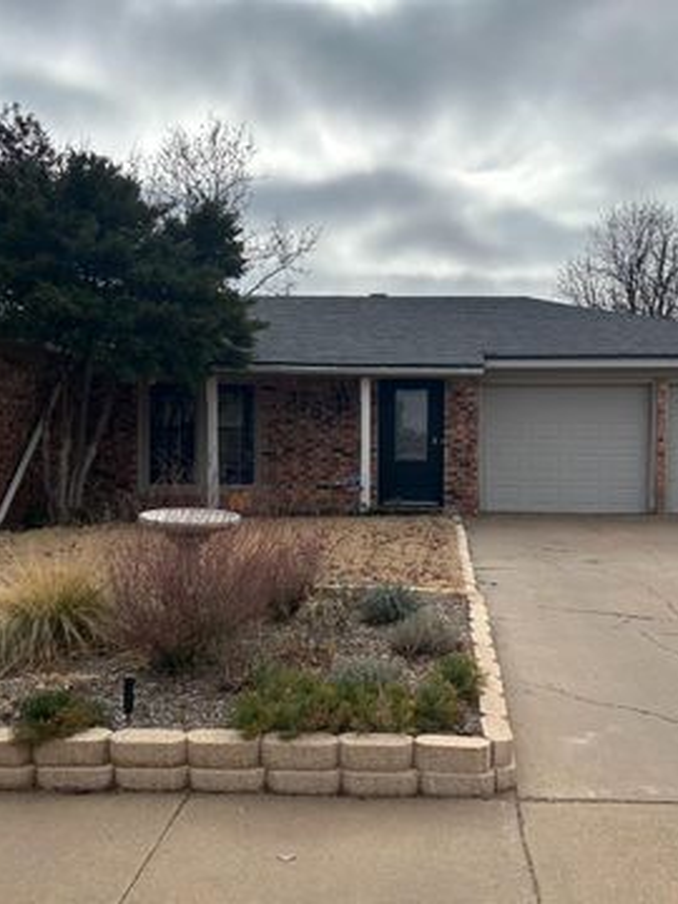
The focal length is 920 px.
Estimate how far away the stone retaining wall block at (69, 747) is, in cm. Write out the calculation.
Edge pixels: (36, 748), (108, 747)
Physical size ~ 31.6 cm
Apparent size = sqrt((108 - 36)**2 + (748 - 747)**2) = 72 px
Depth = focal length * physical size / apparent size = 920 * 31.6 / 72 = 403.8 cm
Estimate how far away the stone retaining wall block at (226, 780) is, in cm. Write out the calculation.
Edge pixels: (189, 780), (264, 780)
Physical size ~ 32.7 cm
Apparent size = 264 - 189 = 75 px
Depth = focal length * physical size / apparent size = 920 * 32.7 / 75 = 401.1 cm
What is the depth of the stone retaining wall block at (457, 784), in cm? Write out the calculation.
Edge pixels: (419, 784), (495, 784)
Physical size ~ 32.4 cm
Apparent size = 495 - 419 = 76 px
Depth = focal length * physical size / apparent size = 920 * 32.4 / 76 = 392.2 cm
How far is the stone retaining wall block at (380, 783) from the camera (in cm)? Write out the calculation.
Edge pixels: (341, 784), (418, 782)
Physical size ~ 33.4 cm
Apparent size = sqrt((418 - 341)**2 + (784 - 782)**2) = 77 px
Depth = focal length * physical size / apparent size = 920 * 33.4 / 77 = 399.1 cm
